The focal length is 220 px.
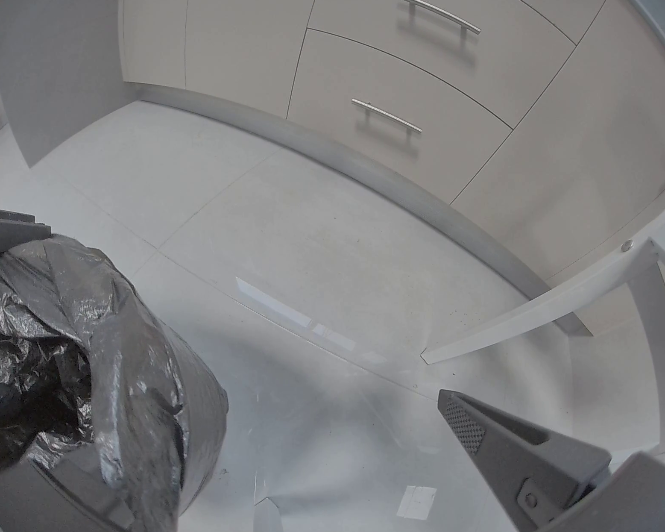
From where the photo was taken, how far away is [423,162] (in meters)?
0.454

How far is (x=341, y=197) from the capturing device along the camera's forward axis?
0.560 metres

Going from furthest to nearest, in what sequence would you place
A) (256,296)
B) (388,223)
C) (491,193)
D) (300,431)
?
(388,223) > (491,193) > (256,296) > (300,431)

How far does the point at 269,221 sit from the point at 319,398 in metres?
0.346

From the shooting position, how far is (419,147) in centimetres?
43.6

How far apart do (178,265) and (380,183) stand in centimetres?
52.7

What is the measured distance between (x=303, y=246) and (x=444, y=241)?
16.41 inches

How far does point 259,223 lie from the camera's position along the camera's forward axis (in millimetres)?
439

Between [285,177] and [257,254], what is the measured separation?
0.830ft

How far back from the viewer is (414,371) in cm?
36.3

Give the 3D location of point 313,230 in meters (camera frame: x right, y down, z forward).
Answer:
(-0.041, -0.077, 0.471)

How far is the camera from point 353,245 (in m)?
0.481

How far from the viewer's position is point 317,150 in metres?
0.595

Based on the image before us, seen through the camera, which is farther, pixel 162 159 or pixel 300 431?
pixel 162 159

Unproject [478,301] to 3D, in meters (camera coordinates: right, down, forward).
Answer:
(0.386, 0.087, 0.516)

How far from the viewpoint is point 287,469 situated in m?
0.228

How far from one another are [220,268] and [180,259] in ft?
0.259

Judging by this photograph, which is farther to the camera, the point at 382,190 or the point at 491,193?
the point at 382,190

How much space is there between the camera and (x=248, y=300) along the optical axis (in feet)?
1.143

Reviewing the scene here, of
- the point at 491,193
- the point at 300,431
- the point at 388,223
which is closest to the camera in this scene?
the point at 300,431

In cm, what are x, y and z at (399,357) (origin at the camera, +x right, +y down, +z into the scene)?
(12.3, 16.3, 37.1)

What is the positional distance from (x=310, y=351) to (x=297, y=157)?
21.05 inches

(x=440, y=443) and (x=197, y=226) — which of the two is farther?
(x=197, y=226)
